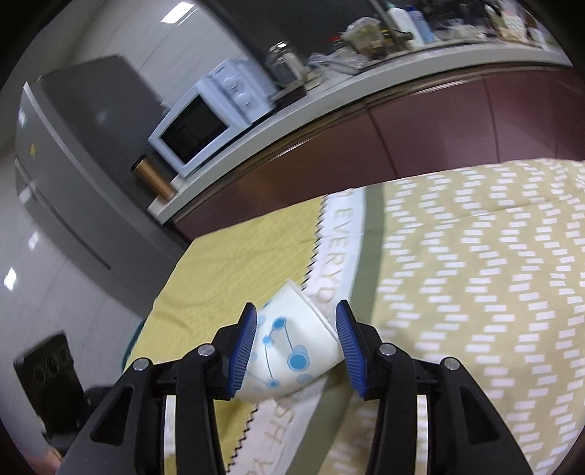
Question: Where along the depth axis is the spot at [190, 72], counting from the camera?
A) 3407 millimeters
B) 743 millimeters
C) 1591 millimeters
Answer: B) 743 millimeters

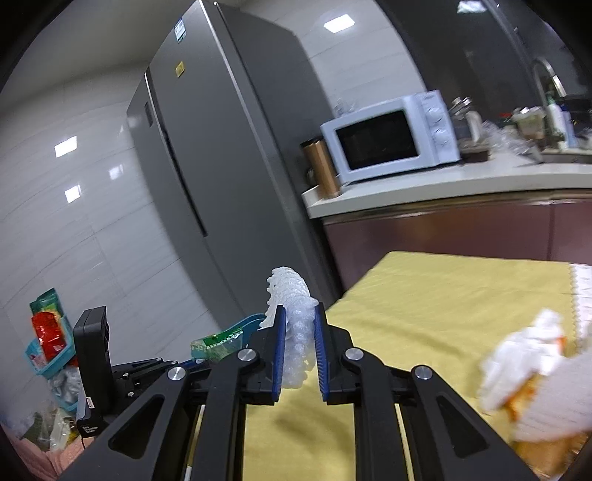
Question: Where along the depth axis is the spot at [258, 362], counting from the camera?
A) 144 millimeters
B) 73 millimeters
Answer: B) 73 millimeters

